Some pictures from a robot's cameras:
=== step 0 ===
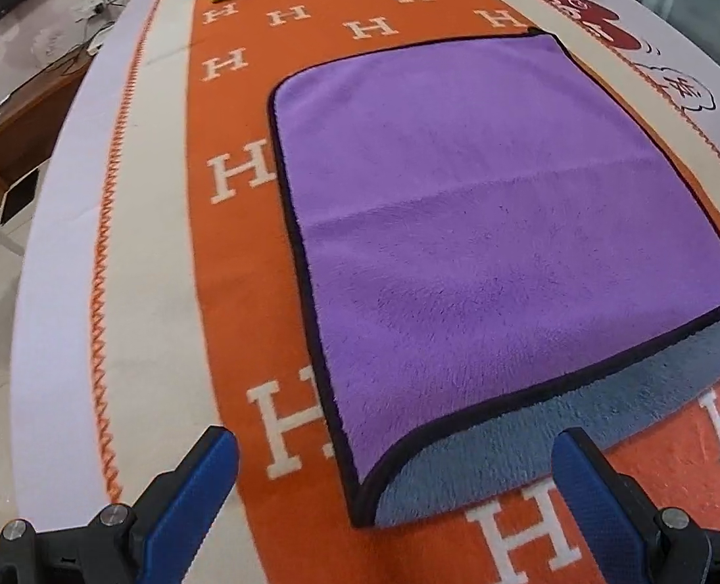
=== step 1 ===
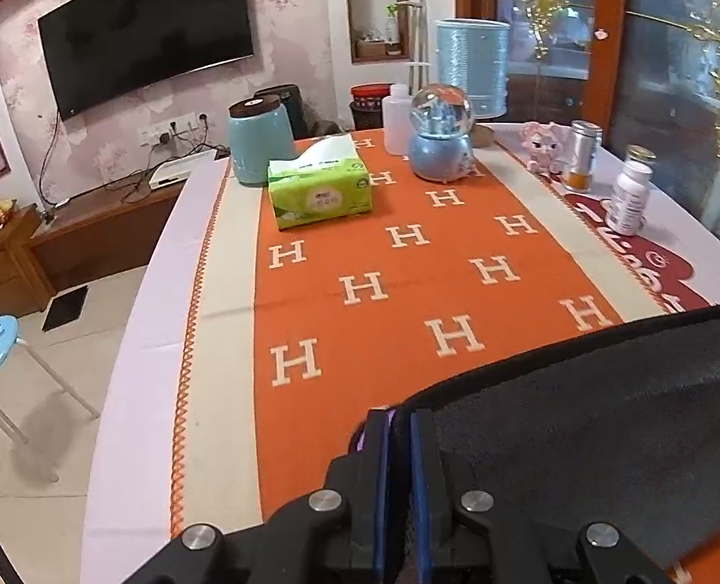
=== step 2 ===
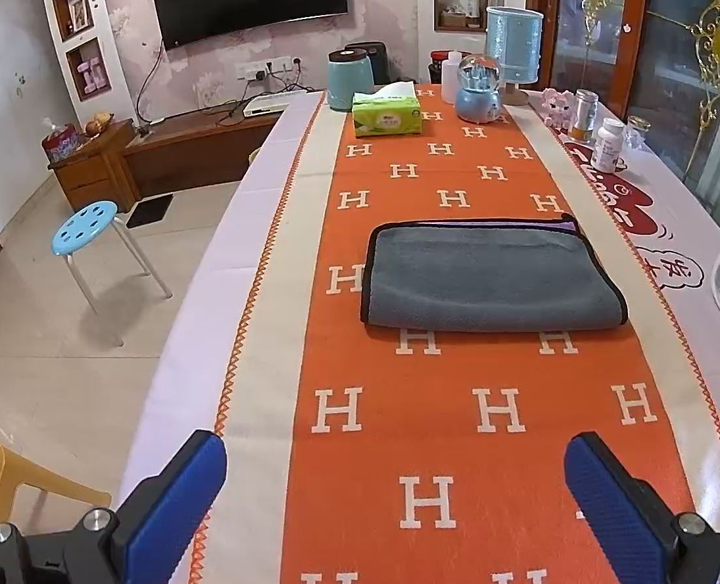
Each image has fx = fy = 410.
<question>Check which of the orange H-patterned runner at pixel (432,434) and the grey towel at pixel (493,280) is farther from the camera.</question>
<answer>the grey towel</answer>
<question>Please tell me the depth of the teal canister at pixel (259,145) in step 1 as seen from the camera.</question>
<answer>613 millimetres</answer>
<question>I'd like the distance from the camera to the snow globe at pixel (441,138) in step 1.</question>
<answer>575 millimetres</answer>
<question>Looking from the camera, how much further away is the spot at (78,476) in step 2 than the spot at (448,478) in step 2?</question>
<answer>763 millimetres</answer>
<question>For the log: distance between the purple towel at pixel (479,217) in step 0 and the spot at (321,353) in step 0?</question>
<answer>117 millimetres</answer>
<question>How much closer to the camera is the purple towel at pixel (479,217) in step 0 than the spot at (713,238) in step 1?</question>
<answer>251 millimetres</answer>
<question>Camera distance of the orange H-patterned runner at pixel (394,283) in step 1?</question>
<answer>436 millimetres</answer>
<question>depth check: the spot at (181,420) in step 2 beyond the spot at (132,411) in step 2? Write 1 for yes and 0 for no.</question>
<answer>0</answer>
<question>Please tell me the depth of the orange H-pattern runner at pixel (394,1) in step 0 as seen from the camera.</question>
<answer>387 millimetres</answer>
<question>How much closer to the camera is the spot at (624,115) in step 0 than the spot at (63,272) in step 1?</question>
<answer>1515 millimetres</answer>
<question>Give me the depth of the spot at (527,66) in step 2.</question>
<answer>797 millimetres</answer>
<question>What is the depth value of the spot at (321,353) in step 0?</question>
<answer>194 millimetres</answer>
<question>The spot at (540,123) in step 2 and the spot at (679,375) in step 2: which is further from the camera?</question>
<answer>the spot at (540,123) in step 2</answer>
